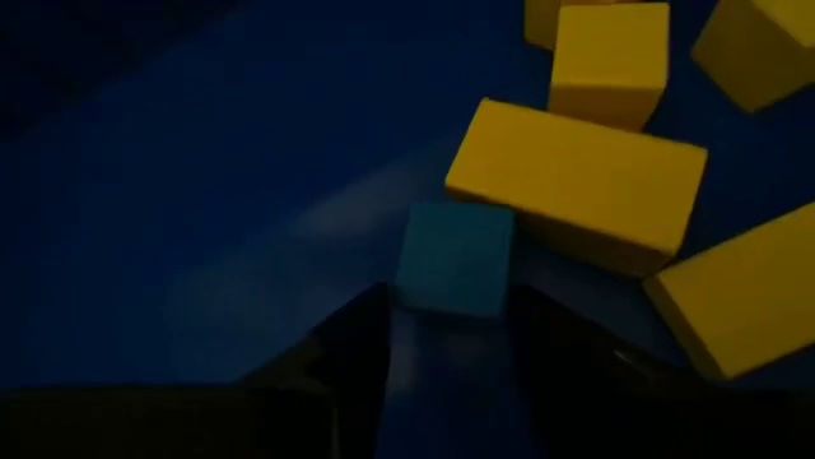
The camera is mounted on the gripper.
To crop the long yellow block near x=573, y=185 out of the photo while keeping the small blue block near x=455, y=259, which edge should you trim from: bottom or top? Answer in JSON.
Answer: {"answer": "top"}
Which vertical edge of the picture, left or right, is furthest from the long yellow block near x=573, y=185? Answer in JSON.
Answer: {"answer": "left"}
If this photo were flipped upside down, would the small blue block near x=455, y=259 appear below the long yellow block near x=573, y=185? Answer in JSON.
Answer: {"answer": "no"}
